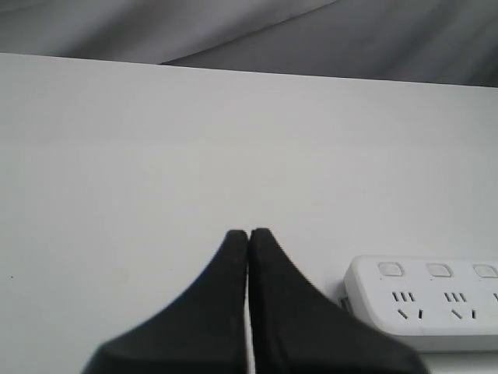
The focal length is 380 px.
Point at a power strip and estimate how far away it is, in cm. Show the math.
Position in the image: (423, 299)
Edges: (420, 258), (420, 351)
Apparent size = 351 − 258 = 93 px
Real size ≈ 7.0 cm
Depth = focal length × real size ÷ apparent size = 380 × 7.0 ÷ 93 = 28.6 cm
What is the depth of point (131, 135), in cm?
46.6
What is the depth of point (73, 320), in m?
0.28
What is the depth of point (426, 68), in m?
1.01
